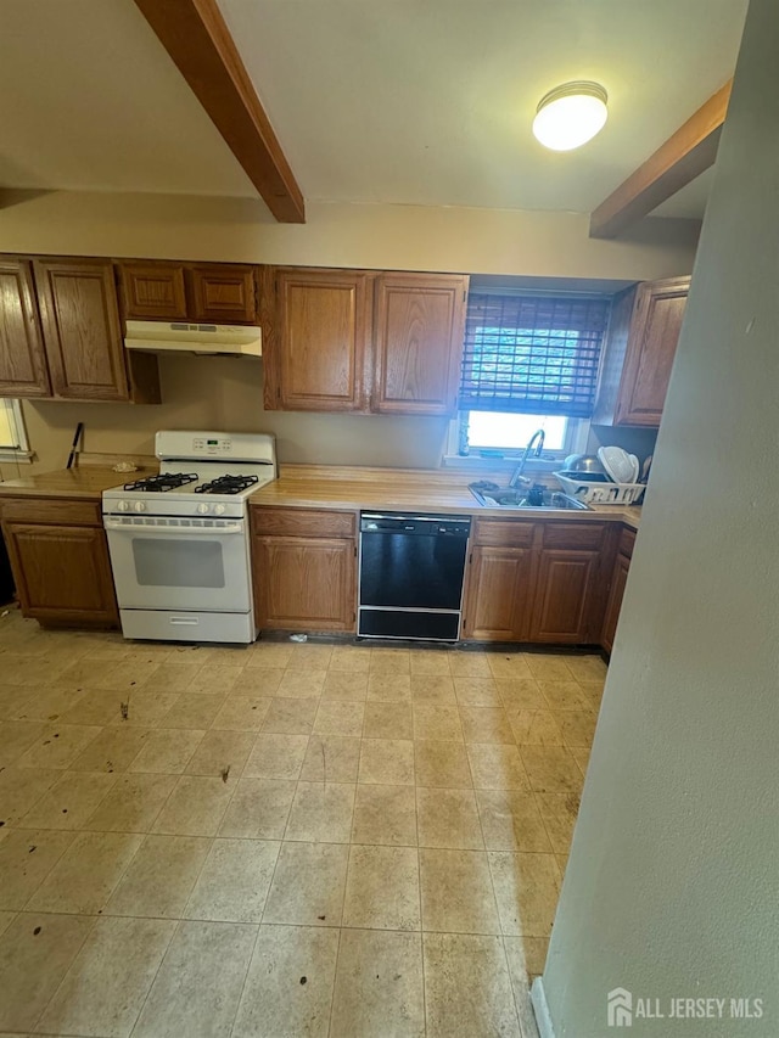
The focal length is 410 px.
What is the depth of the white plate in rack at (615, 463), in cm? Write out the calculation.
Edge pixels: (608, 446), (628, 484)
Physical size ≈ 26.9 cm
Size in pixels = √((628 − 608)² + (484 − 446)²) = 43 px
Distance = focal length × physical size / size in pixels = 410 × 26.9 / 43 = 256.5 cm
